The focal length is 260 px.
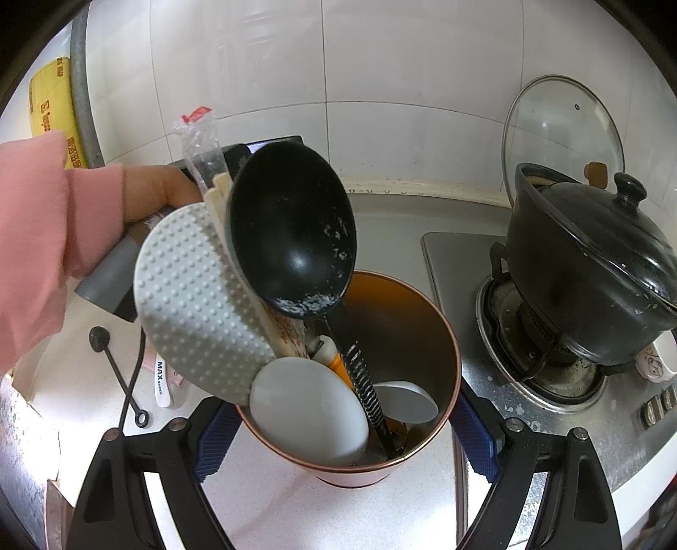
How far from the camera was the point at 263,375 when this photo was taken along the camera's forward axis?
0.272 feet

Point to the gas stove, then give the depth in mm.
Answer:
[466,270], 307 mm

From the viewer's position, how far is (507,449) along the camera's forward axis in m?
0.063

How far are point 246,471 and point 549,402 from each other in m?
0.292

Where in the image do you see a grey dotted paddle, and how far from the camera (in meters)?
[195, 304], 0.069 meters

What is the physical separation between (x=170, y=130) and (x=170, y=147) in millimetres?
38

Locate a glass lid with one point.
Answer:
(559, 127)

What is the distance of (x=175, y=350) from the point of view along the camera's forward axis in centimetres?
6.4

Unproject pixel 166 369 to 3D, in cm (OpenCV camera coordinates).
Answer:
(-19.7, 8.2, 23.5)

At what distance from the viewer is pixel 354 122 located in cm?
35.9

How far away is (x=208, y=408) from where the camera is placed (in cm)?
8.3

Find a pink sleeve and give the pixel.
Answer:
[38, 237]

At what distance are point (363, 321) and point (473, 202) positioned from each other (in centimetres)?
41.3

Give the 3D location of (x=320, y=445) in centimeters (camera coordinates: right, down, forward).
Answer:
(-0.8, 5.2, 8.1)

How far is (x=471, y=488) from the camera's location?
15.3 cm

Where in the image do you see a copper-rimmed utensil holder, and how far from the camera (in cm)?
(440,338), 11.2 cm

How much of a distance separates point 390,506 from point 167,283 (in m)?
0.209

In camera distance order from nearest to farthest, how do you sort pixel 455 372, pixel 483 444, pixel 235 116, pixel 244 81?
pixel 483 444 < pixel 455 372 < pixel 244 81 < pixel 235 116

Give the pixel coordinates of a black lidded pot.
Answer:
(584, 270)

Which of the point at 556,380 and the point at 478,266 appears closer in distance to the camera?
the point at 556,380

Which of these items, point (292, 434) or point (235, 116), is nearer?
point (292, 434)

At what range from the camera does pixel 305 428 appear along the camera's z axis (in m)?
0.081

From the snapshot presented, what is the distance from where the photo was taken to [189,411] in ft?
0.682
